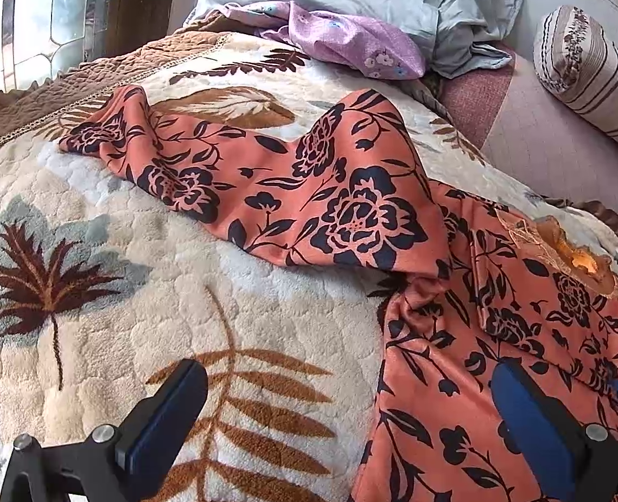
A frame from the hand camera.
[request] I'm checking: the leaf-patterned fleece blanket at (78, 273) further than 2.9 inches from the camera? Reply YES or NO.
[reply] YES
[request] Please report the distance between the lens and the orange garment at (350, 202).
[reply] 8.1 inches
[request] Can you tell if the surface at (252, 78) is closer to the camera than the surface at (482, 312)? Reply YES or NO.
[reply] NO
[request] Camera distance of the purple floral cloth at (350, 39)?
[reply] 16.2 inches
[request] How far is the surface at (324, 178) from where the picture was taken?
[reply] 9.7 inches
